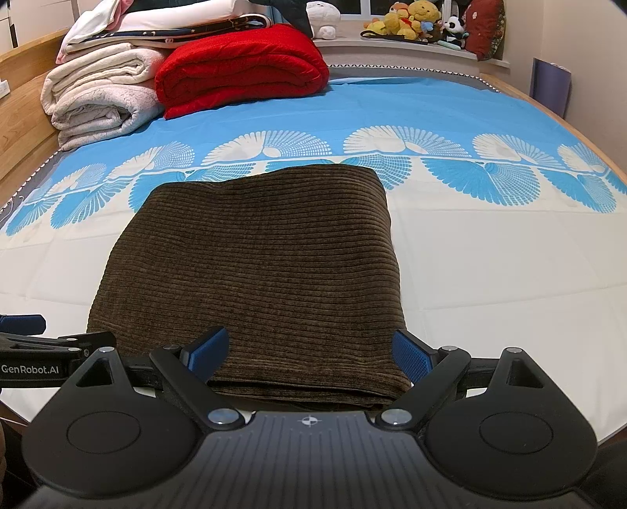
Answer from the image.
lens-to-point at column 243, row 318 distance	25 centimetres
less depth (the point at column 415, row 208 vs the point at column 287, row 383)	The point at column 287, row 383
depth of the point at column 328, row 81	91 centimetres
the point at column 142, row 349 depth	23 centimetres
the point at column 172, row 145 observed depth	65 centimetres
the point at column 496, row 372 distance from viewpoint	7 centimetres
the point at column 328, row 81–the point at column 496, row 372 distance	109 centimetres
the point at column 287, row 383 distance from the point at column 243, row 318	7 centimetres
